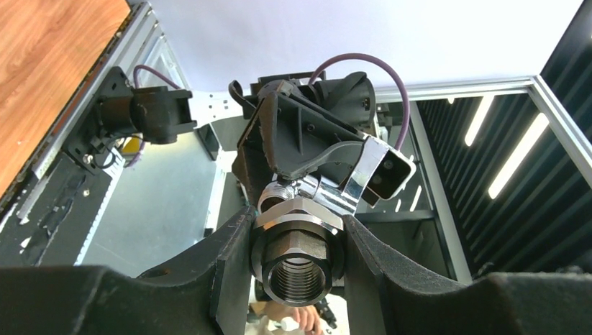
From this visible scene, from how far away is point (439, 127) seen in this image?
423.2cm

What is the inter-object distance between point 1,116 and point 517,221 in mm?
3626

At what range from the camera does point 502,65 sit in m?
0.768

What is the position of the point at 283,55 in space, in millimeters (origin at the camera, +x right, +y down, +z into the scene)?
(-30, -276, 770)

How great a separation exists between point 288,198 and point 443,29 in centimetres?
71.2

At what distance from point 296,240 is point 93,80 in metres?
0.534

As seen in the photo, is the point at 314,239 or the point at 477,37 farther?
the point at 477,37

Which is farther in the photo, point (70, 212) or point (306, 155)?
point (70, 212)

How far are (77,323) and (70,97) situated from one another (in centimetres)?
54.0

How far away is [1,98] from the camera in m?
0.360

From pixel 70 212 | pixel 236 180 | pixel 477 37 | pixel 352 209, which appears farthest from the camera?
pixel 236 180

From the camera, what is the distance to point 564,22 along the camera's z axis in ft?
2.216

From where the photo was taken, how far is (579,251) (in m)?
2.354

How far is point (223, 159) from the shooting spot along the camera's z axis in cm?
108.0

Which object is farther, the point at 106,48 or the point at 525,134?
the point at 525,134

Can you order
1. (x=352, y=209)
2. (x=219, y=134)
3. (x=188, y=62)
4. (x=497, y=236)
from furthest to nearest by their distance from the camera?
(x=497, y=236) > (x=219, y=134) > (x=188, y=62) > (x=352, y=209)

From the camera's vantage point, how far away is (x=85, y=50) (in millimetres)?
490

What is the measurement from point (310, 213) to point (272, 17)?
67.7 cm

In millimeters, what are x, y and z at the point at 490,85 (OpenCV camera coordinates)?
(513, -215, 807)

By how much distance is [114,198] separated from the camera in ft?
1.746

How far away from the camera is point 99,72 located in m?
0.518

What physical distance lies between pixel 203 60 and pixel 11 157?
0.509 metres

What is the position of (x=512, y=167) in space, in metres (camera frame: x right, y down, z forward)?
(2.069, 0.004, 2.907)
